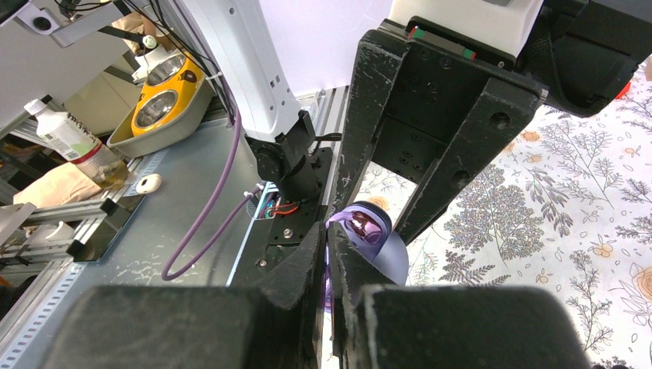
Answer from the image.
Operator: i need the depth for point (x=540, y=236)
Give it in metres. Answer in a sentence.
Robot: In camera coordinates, point (x=540, y=236) has a depth of 0.37m.
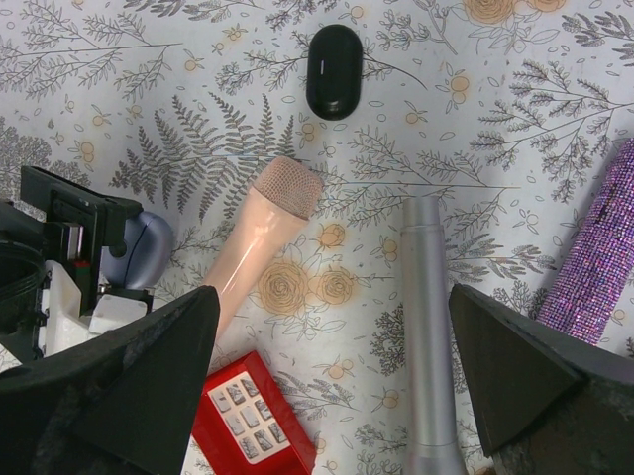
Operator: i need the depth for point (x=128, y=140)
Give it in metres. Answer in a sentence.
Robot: In camera coordinates, point (x=128, y=140) has a depth of 0.35m.
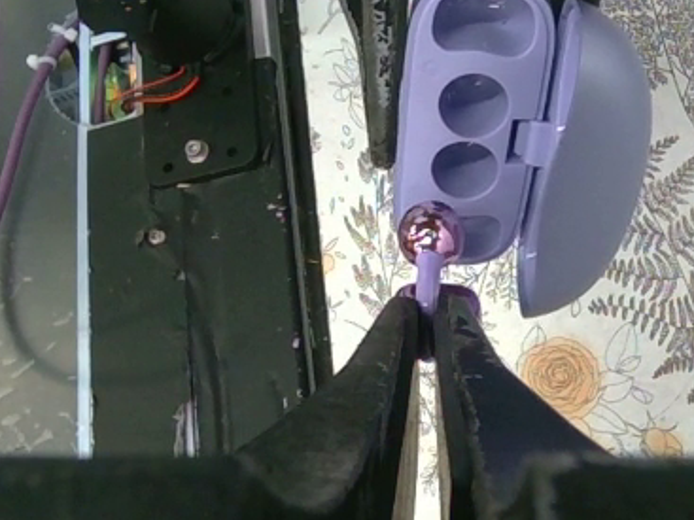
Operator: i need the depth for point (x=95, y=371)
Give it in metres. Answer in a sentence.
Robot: In camera coordinates, point (x=95, y=371) has a depth of 0.47m.
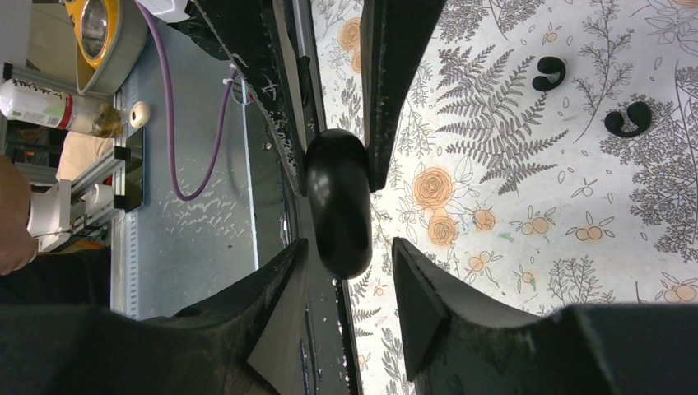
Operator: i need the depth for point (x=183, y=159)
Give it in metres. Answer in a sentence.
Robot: In camera coordinates, point (x=183, y=159) has a depth of 0.61m.
